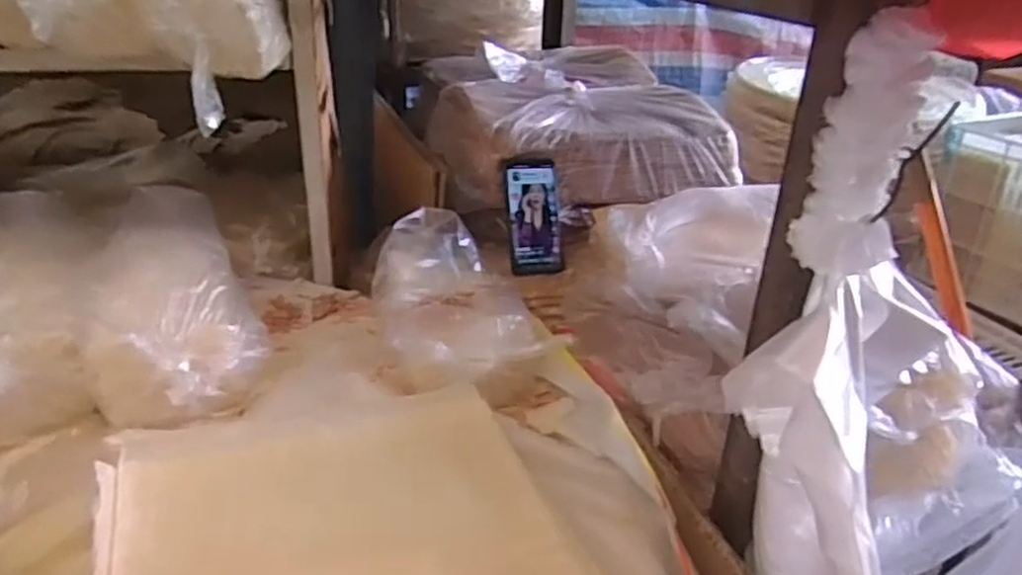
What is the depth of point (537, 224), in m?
0.98
